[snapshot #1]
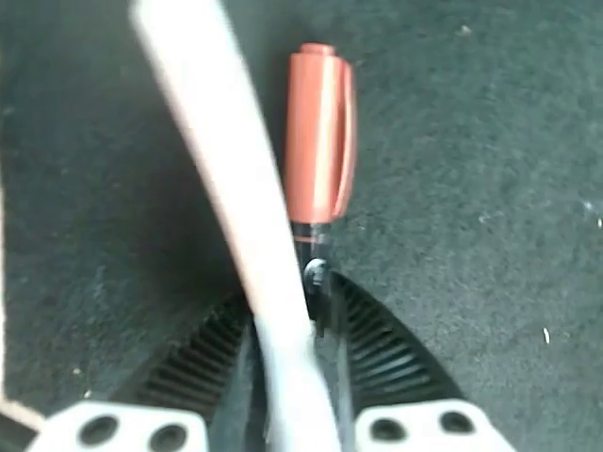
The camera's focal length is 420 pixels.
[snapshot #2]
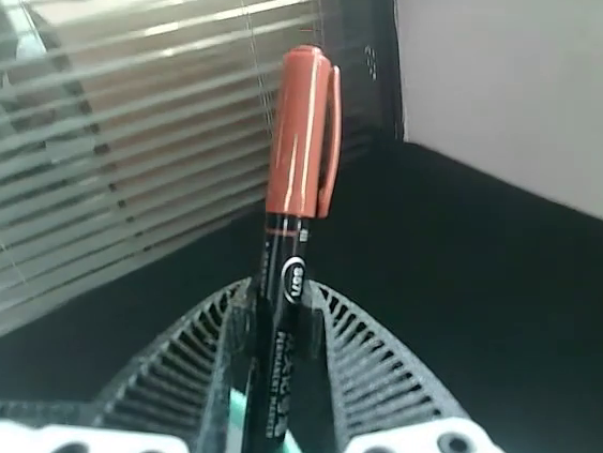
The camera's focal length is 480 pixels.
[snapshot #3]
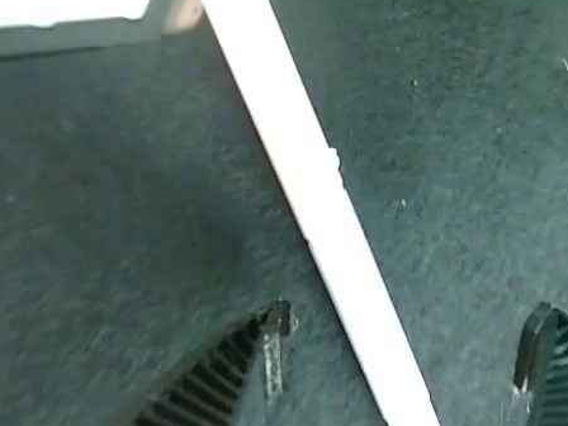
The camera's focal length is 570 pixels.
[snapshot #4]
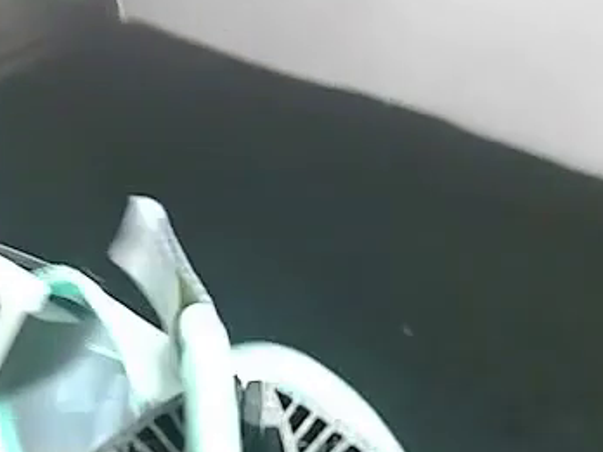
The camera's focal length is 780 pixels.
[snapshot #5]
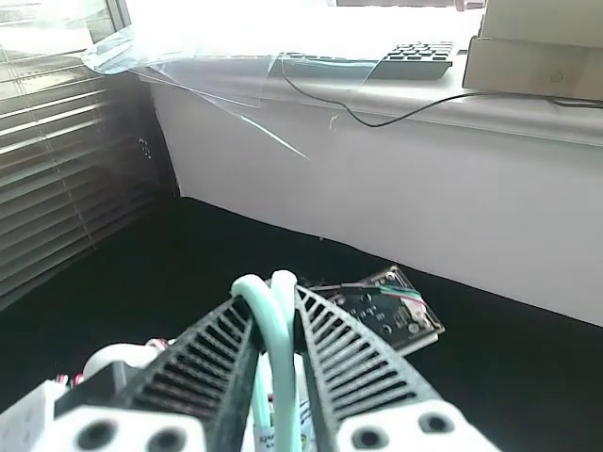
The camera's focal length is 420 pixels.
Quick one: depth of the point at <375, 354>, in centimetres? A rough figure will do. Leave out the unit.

10

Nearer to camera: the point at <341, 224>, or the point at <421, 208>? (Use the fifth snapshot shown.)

point at <421, 208>

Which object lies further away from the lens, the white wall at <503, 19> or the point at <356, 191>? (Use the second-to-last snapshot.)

point at <356, 191>

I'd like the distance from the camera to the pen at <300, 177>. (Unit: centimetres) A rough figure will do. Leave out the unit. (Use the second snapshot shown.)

13

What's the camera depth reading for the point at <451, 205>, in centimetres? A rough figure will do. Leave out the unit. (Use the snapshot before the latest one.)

60

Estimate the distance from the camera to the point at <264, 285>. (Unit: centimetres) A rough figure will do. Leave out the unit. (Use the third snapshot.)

17

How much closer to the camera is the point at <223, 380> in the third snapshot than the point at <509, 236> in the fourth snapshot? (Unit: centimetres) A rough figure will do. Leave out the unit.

45

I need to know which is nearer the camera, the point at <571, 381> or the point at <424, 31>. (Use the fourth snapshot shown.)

point at <571, 381>

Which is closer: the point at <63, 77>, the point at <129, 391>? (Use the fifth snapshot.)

point at <129, 391>

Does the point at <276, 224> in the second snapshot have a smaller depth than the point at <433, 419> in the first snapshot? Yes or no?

no

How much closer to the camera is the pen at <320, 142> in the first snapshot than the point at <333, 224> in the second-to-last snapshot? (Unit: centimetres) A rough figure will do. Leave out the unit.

49

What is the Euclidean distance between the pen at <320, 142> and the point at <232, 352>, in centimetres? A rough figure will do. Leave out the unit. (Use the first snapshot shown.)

6

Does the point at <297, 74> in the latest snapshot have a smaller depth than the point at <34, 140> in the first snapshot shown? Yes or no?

no

